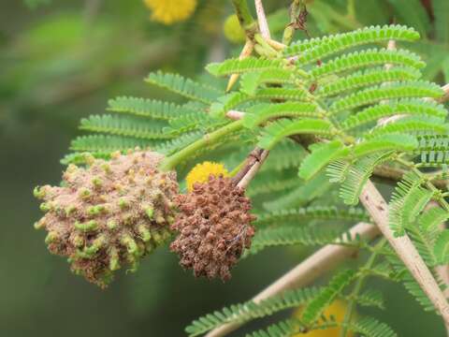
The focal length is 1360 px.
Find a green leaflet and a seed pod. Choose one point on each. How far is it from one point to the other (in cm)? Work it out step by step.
Green leaflet: at (348, 42), depth ≈ 30.1 cm
Seed pod: at (212, 227), depth ≈ 29.4 cm
Gap in the image plane ≈ 5.1 cm
Depth gap = 30.1 - 29.4 = 0.7 cm
Straight-line distance = √(gap in the image plane² + depth gap²) = √(5.1² + 0.7²) = 5.1 cm
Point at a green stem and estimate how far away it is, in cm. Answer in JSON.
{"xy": [199, 145], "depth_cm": 32.0}
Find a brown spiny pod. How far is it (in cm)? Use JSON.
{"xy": [109, 212], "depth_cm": 29.8}
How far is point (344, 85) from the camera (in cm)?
30.2
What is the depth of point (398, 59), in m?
0.30
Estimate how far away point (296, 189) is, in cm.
40.2
